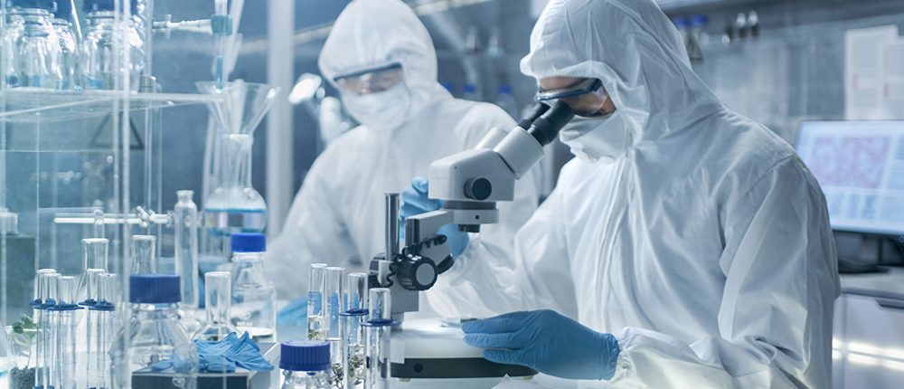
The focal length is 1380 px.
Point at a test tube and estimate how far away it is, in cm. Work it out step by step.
Location: (316, 302)
Opposite edges: (315, 339), (316, 263)
Span in pixels = sqrt((316 - 315)^2 + (339 - 263)^2) = 76 px
Physical span: about 9.6 cm
Depth = focal length * physical span / span in pixels = 1380 * 9.6 / 76 = 174.3 cm
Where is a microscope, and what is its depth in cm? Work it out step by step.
Location: (434, 253)
Opposite edges: (399, 375), (537, 104)
Span in pixels = sqrt((537 - 399)^2 + (375 - 104)^2) = 304 px
Physical span: about 40.3 cm
Depth = focal length * physical span / span in pixels = 1380 * 40.3 / 304 = 182.9 cm
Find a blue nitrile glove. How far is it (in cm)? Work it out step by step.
Location: (545, 344)
Opposite edges: (462, 327), (617, 358)
Span in pixels = sqrt((617 - 462)^2 + (358 - 327)^2) = 158 px
Physical span: about 20.8 cm
Depth = focal length * physical span / span in pixels = 1380 * 20.8 / 158 = 181.7 cm
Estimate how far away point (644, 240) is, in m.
2.068
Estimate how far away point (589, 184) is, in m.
2.275
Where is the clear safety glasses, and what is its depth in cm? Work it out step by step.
Location: (579, 98)
Opposite edges: (534, 95), (605, 99)
Span in pixels = sqrt((605 - 534)^2 + (99 - 95)^2) = 71 px
Physical span: about 10.4 cm
Depth = focal length * physical span / span in pixels = 1380 * 10.4 / 71 = 202.1 cm
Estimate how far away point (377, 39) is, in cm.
284.8
